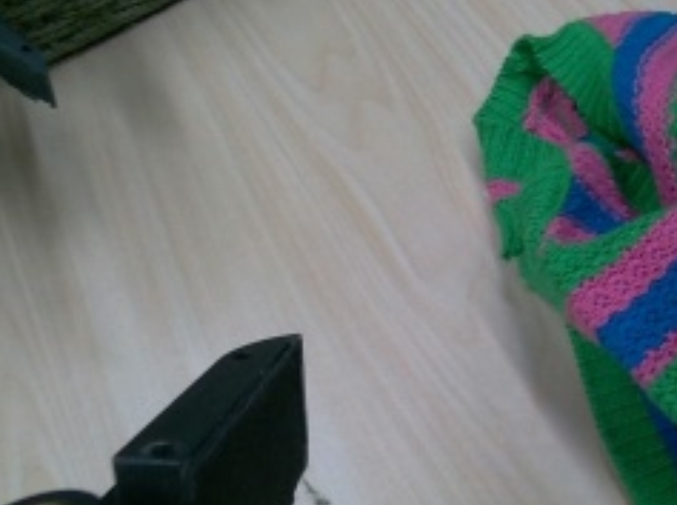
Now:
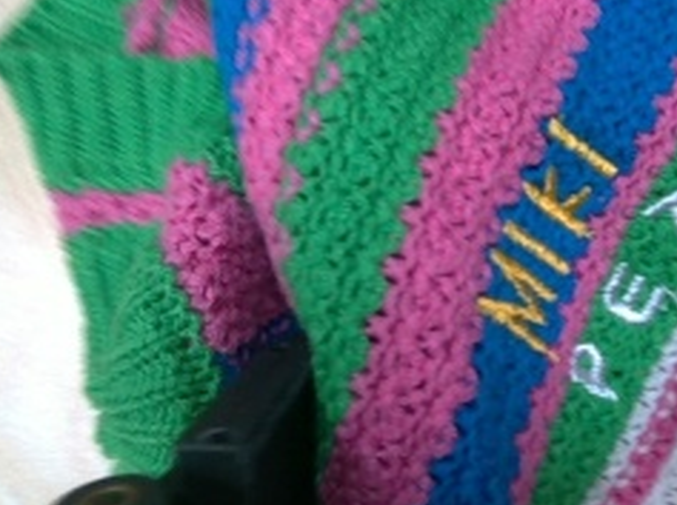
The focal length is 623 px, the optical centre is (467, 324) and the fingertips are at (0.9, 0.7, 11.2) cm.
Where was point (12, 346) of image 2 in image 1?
[441, 262]
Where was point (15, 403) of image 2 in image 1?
[437, 287]
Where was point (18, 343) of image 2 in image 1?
[444, 261]
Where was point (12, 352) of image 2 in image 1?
[440, 264]
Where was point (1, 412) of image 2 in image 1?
[430, 291]
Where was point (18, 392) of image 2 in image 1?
[441, 282]
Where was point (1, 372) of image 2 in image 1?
[432, 272]
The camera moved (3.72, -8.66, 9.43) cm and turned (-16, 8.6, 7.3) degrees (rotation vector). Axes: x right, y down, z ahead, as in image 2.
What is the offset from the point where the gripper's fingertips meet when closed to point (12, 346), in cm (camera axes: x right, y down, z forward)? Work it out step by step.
Same point in image 1: (441, 262)
Lens distortion: small
Corrected for the turn = (441, 262) rotated by (16, -8.6, -7.3) degrees = (320, 84)
Disparity in x = 320 - 12 = 308 px
Pixels from centre = 320 - 467 = -147 px
Depth = (focal length * move right - pixels from centre * move ahead) / disparity = (623 * 3.72 - (-147) * 9.43) / 308 = (2317.56 - (-1386.21)) / 308 = 3703.77 / 308 = 12.0 cm
Right of the camera = (x - centre x) * depth / focal length = (12 - 467) * 12.0 / 623 = -8.8 cm
Down from the camera = (y - centre y) * depth / focal length = (346 - 324) * 12.0 / 623 = 0.4 cm
From the fingertips = (right, down, depth) - fingertips = (-8.8, 0.4, 12.0) - (0.9, 0.7, 11.2) = (-9.7, -0.3, 0.8) cm
If I closed now, would that point be between the fingertips? no
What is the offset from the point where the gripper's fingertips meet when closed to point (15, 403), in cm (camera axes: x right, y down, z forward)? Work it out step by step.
Same point in image 1: (437, 287)
Lens distortion: small
Corrected for the turn = (437, 287) rotated by (16, -8.6, -7.3) degrees = (320, 113)
Disparity in x = 320 - 15 = 305 px
Pixels from centre = 320 - 467 = -147 px
Depth = (focal length * move right - pixels from centre * move ahead) / disparity = (623 * 3.72 - (-147) * 9.43) / 305 = (2317.56 - (-1386.21)) / 305 = 3703.77 / 305 = 12.1 cm
Right of the camera = (x - centre x) * depth / focal length = (15 - 467) * 12.1 / 623 = -8.8 cm
Down from the camera = (y - centre y) * depth / focal length = (403 - 324) * 12.1 / 623 = 1.5 cm
From the fingertips = (right, down, depth) - fingertips = (-8.8, 1.5, 12.1) - (0.9, 0.7, 11.2) = (-9.7, 0.8, 0.9) cm
If I closed now, would that point be between the fingertips? no
